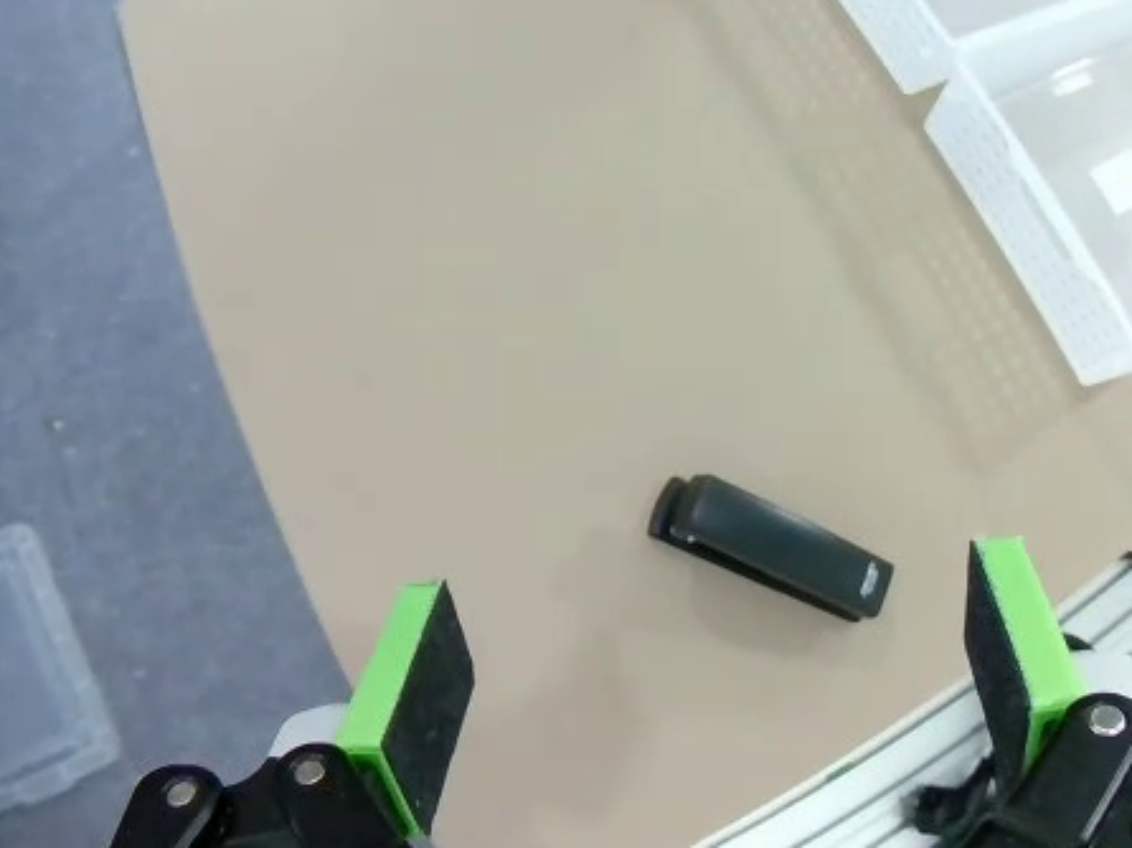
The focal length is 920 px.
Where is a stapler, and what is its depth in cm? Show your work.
Location: (772, 549)
Opposite edges: (658, 496), (884, 593)
Size in pixels = √((884 - 658)² + (593 - 496)²) = 246 px
True size ≈ 12.2 cm
Distance = focal length × true size / size in pixels = 920 × 12.2 / 246 = 45.6 cm
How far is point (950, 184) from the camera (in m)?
0.55
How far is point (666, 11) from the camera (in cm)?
55.5
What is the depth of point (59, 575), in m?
1.23
